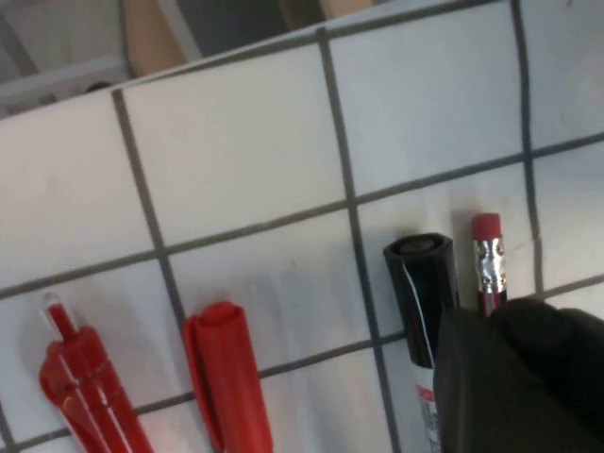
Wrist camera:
What's the distance to point (466, 437) from the camera position? Tell me briefly. Answer: I'd estimate 6.8cm.
Report the depth value at point (201, 293). Tell me briefly. Answer: I'd say 13.3cm.
what's the real distance point (233, 145) to point (201, 293)
Tell me briefly. Answer: Around 3.5cm.
Length of the straight line joining point (466, 437) and point (258, 135)? Tell me briefly. Answer: approx 7.9cm
How much distance separates the camera from point (233, 145)? Tell me briefly. Answer: 12.5cm or so.
